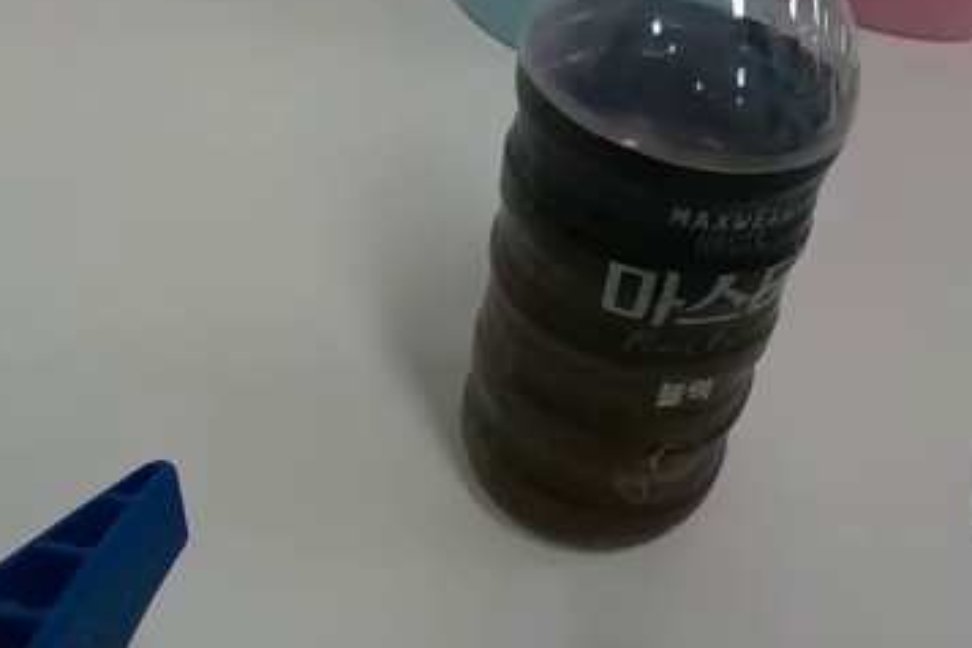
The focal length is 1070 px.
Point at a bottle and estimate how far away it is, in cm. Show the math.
Position in the image: (679, 107)
Edge pixels: (517, 98), (821, 185)
Apparent span = √((821 − 517)² + (185 − 98)²) = 316 px
Physical span ≈ 6.2 cm
Distance from the camera = focal length × physical span / apparent span = 1070 × 6.2 / 316 = 21.0 cm
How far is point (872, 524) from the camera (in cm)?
27.8
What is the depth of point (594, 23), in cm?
19.8
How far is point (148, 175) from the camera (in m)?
0.353
